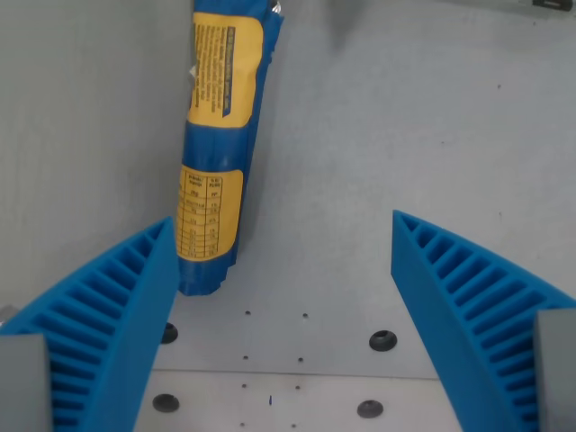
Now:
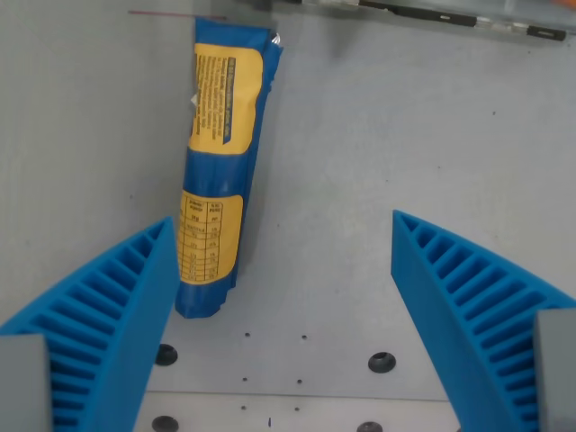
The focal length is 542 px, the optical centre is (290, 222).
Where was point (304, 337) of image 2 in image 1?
[305, 315]
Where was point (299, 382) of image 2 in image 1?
[300, 360]
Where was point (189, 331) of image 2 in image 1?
[189, 309]
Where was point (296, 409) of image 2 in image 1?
[297, 387]
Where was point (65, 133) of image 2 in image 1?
[62, 107]
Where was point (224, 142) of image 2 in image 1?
[224, 115]
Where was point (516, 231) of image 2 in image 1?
[519, 209]
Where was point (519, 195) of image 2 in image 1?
[523, 172]
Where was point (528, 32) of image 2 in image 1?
[534, 3]
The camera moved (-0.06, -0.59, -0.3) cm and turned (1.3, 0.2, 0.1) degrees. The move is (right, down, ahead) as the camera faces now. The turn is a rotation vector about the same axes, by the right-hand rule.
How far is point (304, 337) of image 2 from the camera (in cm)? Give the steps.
Same point in image 1: (305, 315)
Lens distortion: small
Corrected for the turn = (305, 315) rotated by (-1.3, -0.2, -0.1) degrees = (303, 328)
Shift in y = 328 - 337 = -9 px, too small to triangulate
Depth ≈ 34.4 cm
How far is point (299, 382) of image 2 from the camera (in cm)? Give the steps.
Same point in image 1: (300, 360)
Lens distortion: small
Corrected for the turn = (300, 360) rotated by (-1.3, -0.2, -0.1) degrees = (298, 373)
Shift in y = 373 - 382 = -9 px, too small to triangulate
Depth ≈ 36.1 cm
